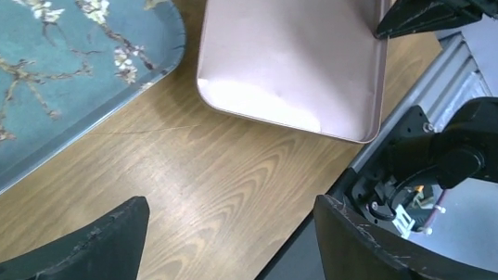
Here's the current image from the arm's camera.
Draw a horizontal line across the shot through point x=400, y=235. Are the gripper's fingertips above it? yes
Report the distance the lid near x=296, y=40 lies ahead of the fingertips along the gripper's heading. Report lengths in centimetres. 21.3 centimetres
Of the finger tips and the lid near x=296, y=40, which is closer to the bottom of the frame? the finger tips
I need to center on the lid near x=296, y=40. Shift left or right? right
